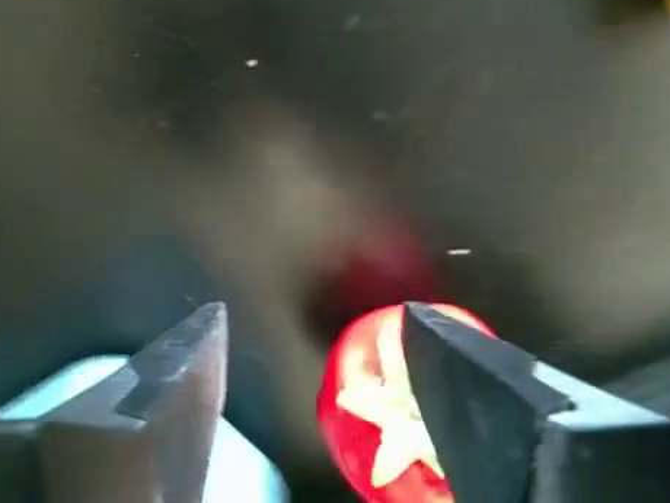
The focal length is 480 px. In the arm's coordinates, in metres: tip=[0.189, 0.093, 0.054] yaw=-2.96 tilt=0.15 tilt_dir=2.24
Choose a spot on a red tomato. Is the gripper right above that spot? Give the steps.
Red tomato: pixel (377, 407)
Going straight down, the gripper lands at: (297, 212)
Offset right in the picture ≈ 0.020 m
Offset up in the picture ≈ -0.042 m
Picture right, in the arm's axes = (cos(yaw), sin(yaw)) = (cos(-2.96), sin(-2.96)) = (-0.984, -0.181)
Picture up, in the arm's axes = (-sin(yaw), cos(yaw)) = (0.181, -0.984)
Move = offset right × picture right + offset up × picture up = 0.020 × (-0.984, -0.181) + (-0.042) × (0.181, -0.984) = (-0.027, 0.038) m
Goal = tip + move = (0.189, 0.093) + (-0.027, 0.038) = (0.162, 0.131) m
Length of the move = √((-0.027)² + 0.038²) = 0.047 m
Lined up (within 0.02 m)? 0.047 ≥ 0.02, so no
